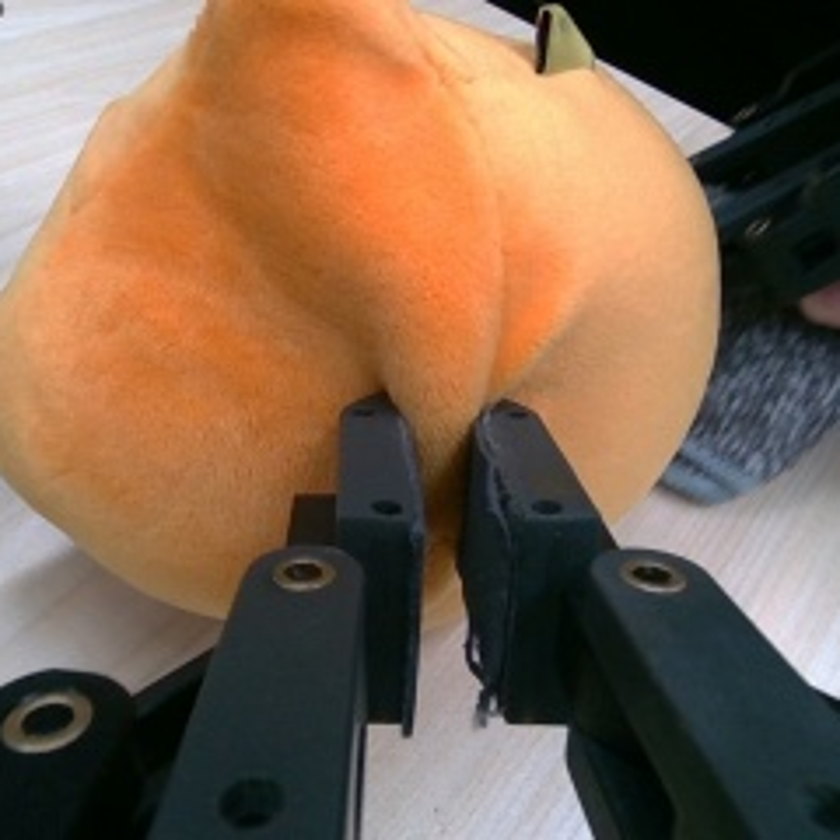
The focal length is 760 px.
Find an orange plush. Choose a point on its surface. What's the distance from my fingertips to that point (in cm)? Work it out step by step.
Where the fingertips would meet: at (432, 470), depth ≈ 11.4 cm
Orange plush: at (292, 264), depth ≈ 9.9 cm
Ahead = object depth - fingertip depth = 9.9 - 11.4 = -1.5 cm
Right of the fingertips ≈ -1.9 cm
Down from the fingertips ≈ -2.8 cm
Straight-line distance = √(ahead² + right² + down²) = √((-1.5)² + (-1.9)² + (-2.8)²) = 3.7 cm
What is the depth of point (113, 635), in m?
0.164
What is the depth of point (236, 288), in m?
0.104
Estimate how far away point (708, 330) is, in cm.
13.0
